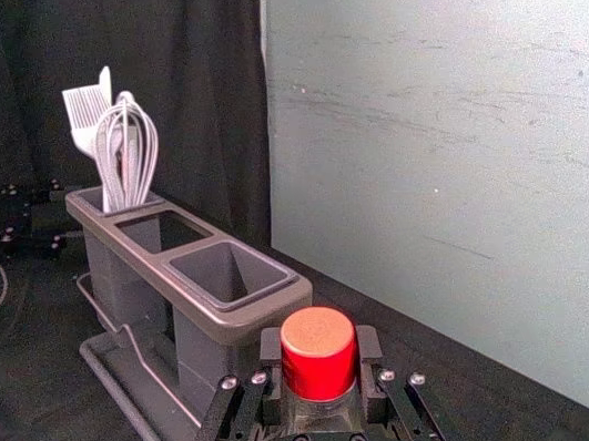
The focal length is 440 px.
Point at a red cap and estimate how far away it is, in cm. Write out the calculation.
Position in the image: (327, 361)
Edge pixels: (318, 307), (318, 399)
Size in the image = 399 - 307 = 92 px
True size ~ 2.9 cm
Depth = focal length * true size / size in the image = 440 * 2.9 / 92 = 13.9 cm
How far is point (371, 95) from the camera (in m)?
0.784
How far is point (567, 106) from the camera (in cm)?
56.8
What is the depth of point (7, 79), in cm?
73.8
